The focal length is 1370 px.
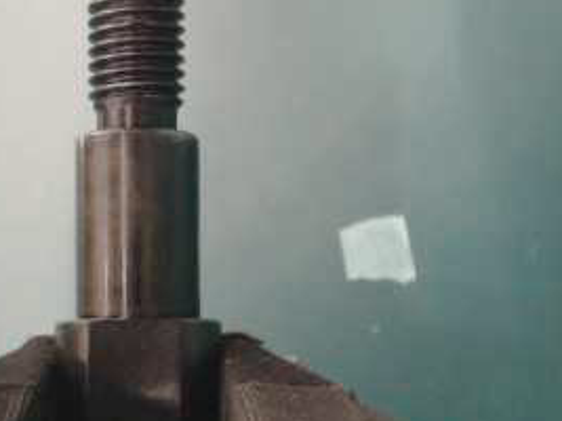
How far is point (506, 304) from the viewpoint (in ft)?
0.736

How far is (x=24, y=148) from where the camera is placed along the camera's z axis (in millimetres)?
248

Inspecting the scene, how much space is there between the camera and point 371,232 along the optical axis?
0.233 metres

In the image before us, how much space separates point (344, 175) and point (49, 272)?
0.176 ft

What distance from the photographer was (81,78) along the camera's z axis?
25.5 centimetres

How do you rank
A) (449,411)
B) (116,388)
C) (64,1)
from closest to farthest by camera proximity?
(116,388) < (449,411) < (64,1)

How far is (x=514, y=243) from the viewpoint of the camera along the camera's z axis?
229mm

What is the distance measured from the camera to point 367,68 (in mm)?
250

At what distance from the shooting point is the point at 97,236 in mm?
158

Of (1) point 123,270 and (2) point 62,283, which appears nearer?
(1) point 123,270

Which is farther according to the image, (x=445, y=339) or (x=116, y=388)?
(x=445, y=339)

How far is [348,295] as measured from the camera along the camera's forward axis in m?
0.228

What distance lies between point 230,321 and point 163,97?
0.073 metres

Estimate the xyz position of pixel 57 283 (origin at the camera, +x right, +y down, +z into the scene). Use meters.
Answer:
(-0.038, 0.012, 0.234)

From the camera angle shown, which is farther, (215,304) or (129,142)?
(215,304)

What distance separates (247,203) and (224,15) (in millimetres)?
41

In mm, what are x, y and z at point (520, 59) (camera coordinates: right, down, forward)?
(42, -26, 247)

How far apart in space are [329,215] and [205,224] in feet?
0.070

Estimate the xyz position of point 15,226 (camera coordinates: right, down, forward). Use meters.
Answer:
(-0.047, 0.003, 0.240)

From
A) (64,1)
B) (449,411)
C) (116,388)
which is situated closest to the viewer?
(116,388)

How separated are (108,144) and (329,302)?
3.05 inches

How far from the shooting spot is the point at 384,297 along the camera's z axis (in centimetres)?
22.7

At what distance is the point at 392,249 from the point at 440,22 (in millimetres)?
47
